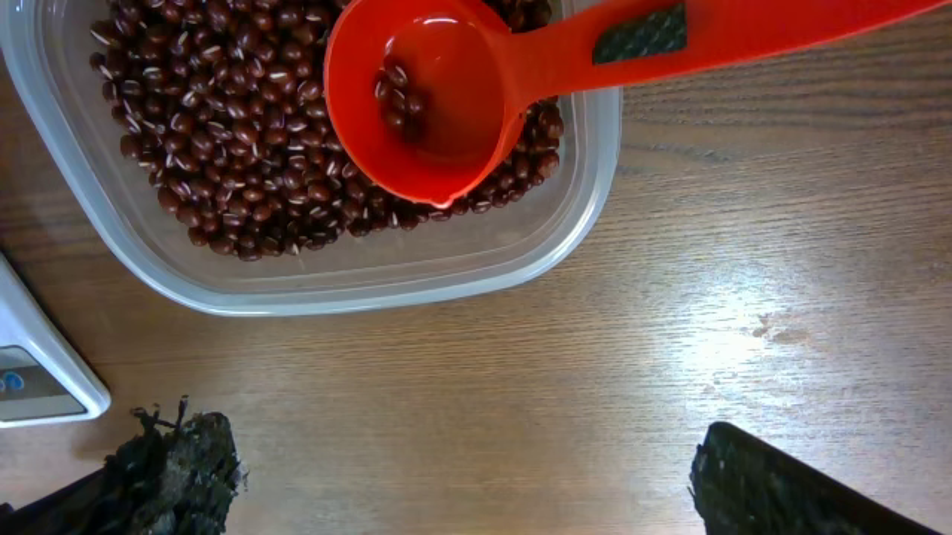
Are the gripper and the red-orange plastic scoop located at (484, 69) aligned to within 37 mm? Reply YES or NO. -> NO
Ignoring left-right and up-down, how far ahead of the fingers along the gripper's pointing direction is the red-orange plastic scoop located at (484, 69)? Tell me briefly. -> Approximately 81 mm.
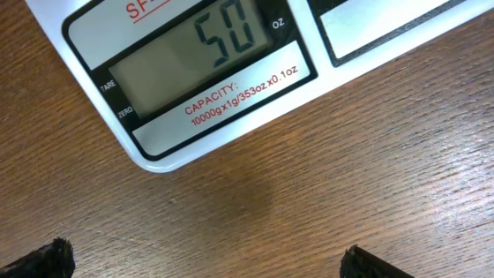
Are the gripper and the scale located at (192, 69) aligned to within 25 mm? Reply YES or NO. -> NO
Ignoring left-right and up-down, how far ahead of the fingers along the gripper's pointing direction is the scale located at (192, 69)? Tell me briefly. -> Approximately 29 mm.
